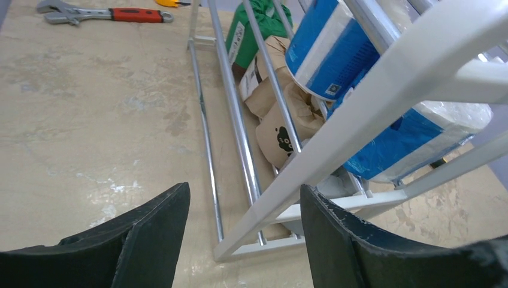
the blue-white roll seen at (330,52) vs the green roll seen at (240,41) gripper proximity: blue-white roll
